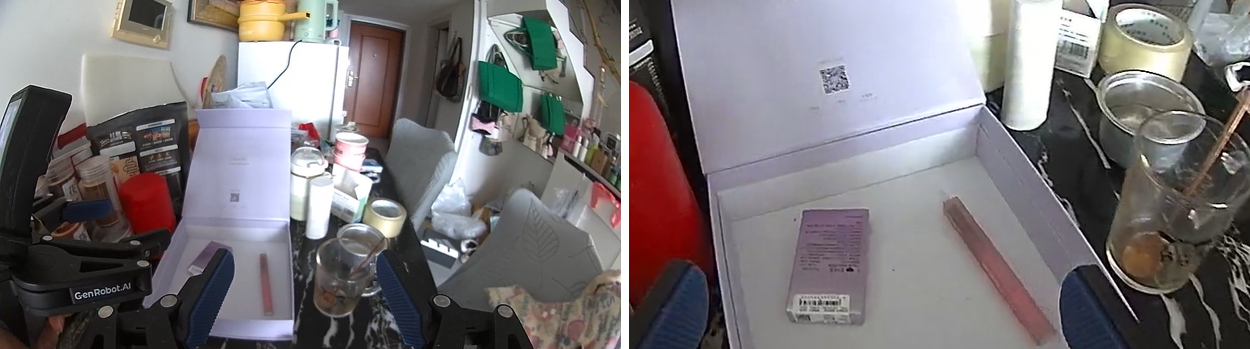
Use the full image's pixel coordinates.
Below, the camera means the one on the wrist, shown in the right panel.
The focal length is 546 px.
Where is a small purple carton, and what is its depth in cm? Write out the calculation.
Location: (830, 268)
Endpoints: (792, 264), (868, 267)
Size in pixels = √((868 - 792)² + (267 - 264)²) = 76 px
Actual size ≈ 5.3 cm
Distance from the camera = focal length × actual size / size in pixels = 546 × 5.3 / 76 = 38.1 cm
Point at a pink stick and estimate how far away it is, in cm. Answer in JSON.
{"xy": [997, 271], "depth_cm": 36.0}
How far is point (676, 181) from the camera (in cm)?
33.0
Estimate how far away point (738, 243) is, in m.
0.402
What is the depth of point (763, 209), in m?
0.420
